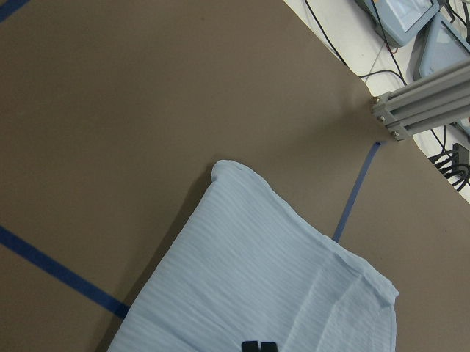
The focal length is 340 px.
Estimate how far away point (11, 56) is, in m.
0.278
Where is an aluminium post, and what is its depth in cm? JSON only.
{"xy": [419, 103], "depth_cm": 43.1}
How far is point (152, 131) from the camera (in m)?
0.325
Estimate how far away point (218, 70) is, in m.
0.374
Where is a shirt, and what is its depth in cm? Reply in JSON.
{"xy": [257, 279], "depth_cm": 34.5}
